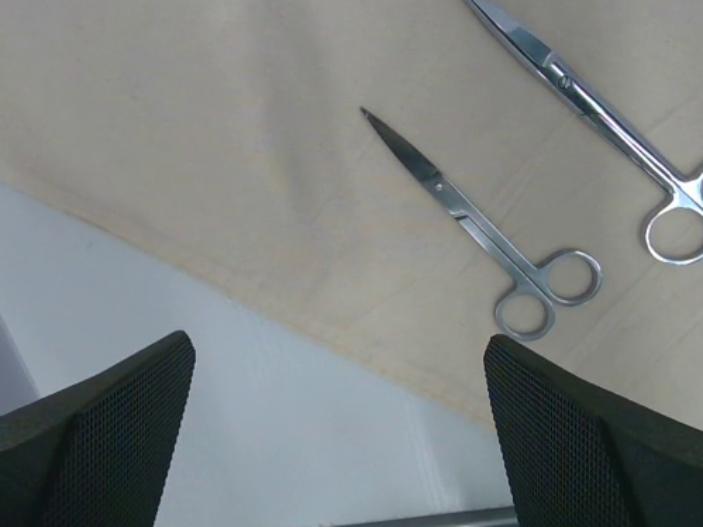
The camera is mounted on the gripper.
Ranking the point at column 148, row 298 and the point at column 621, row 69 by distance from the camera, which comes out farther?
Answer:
The point at column 148, row 298
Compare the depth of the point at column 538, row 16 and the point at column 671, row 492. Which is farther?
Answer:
The point at column 538, row 16
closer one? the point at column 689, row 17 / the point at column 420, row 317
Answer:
The point at column 689, row 17
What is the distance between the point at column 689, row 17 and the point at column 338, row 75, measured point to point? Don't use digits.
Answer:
Fourteen centimetres
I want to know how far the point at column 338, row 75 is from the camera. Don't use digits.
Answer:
Twenty-three centimetres
